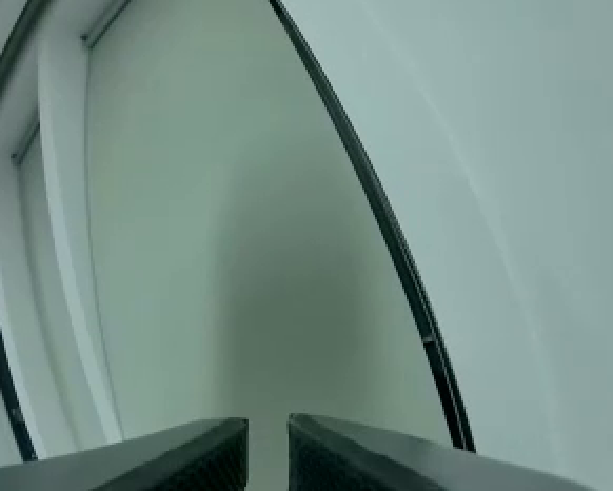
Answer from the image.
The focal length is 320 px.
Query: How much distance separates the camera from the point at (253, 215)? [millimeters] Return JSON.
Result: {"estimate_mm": 598}
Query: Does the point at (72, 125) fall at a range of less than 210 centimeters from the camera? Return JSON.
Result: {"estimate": true}
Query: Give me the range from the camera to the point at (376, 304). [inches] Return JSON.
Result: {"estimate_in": 19.6}
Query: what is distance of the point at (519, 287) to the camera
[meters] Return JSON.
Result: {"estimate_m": 0.326}
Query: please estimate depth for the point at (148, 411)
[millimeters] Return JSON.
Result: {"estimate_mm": 696}
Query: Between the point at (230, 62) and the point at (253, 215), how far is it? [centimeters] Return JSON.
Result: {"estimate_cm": 37.2}
